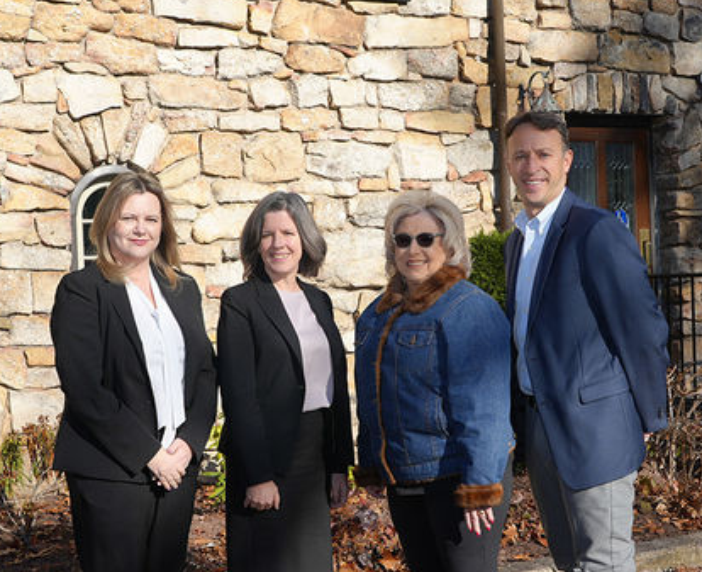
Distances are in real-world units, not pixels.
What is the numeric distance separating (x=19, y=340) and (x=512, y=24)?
15.1 ft

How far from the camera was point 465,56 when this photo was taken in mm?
9612

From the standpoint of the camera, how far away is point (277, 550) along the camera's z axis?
4.06 m

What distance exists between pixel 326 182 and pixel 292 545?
5146 millimetres

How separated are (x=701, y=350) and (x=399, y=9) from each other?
3891 millimetres

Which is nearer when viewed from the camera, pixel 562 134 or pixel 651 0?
pixel 562 134

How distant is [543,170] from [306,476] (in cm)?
129

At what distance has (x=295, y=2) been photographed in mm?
8878

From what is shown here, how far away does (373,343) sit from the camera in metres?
4.04

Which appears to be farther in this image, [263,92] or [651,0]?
[651,0]

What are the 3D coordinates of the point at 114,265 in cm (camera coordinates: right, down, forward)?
(-77, -7, 401)

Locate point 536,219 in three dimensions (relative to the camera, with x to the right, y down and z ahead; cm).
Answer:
(62, -22, 412)

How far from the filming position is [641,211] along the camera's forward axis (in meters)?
10.8

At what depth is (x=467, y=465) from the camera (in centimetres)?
379

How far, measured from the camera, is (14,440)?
25.1 feet

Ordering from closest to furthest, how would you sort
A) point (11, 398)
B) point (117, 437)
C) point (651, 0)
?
1. point (117, 437)
2. point (11, 398)
3. point (651, 0)

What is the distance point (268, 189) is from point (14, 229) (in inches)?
72.6

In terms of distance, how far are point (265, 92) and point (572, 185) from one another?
10.3ft

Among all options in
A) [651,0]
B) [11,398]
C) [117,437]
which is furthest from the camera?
[651,0]

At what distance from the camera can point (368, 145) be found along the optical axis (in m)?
9.15

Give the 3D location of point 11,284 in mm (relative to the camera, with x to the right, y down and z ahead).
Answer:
(-2157, -10, 7821)

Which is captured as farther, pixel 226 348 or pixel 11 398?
pixel 11 398

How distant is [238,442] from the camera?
13.3 ft
